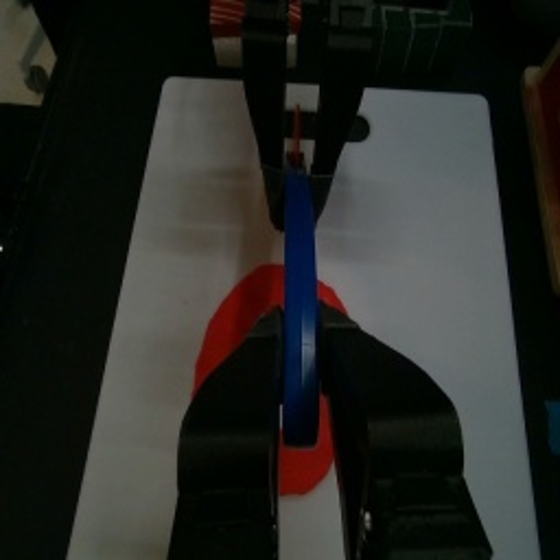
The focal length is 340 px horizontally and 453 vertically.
Q1. In this image, is the spot at 344,189 over 0.12 meters away from the camera? Yes or no?
A1. Yes.

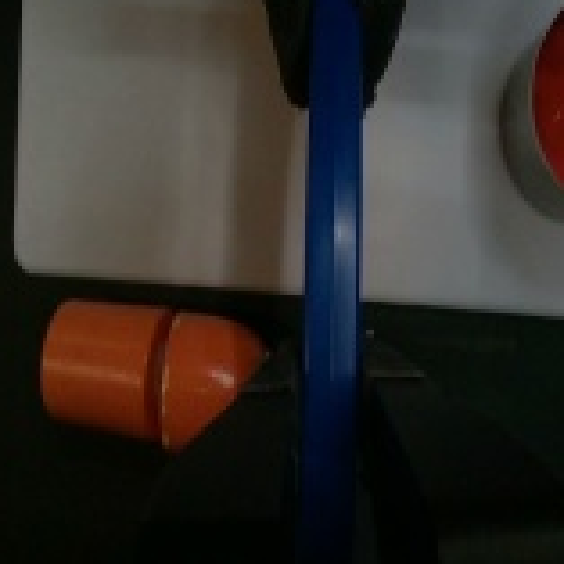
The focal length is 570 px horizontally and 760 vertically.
Q2. In this image, is the spot at 396,167 over 0.15 meters away from the camera? Yes or no?
A2. Yes.

